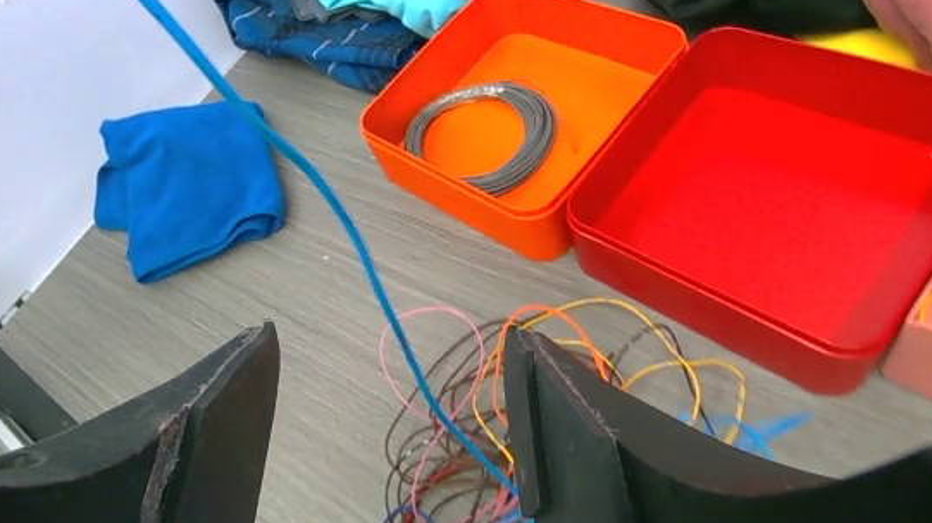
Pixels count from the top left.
Along the tool axis, the grey coil sits beyond the tool tip by 362 mm.
Centering the tool tip on the grey coil calls for a sideways translation of 101 mm to the right.
Lining my fingers up with the red tray at (767, 200) takes a sideways move of 236 mm to the right.
The approach depth from the fingertips to the red tray at (767, 200) is about 230 mm.
